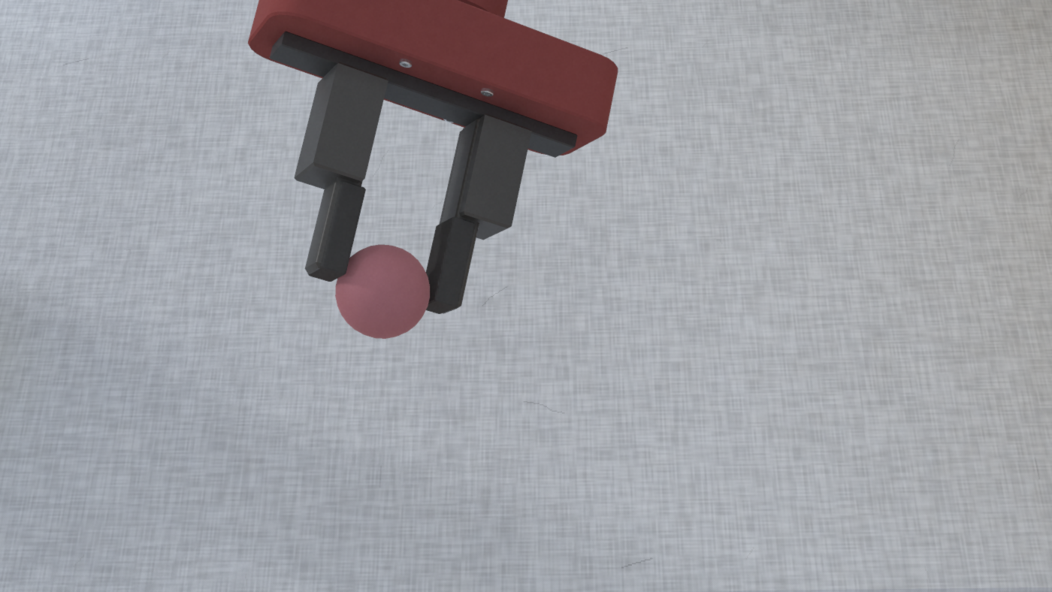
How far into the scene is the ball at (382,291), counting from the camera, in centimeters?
54 centimetres
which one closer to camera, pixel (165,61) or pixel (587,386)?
pixel (587,386)
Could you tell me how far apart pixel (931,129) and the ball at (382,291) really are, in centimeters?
41 centimetres
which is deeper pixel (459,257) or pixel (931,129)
pixel (931,129)
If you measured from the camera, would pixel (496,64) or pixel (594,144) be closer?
pixel (496,64)
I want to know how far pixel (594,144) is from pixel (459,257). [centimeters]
28 centimetres
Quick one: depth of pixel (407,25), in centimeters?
55 centimetres
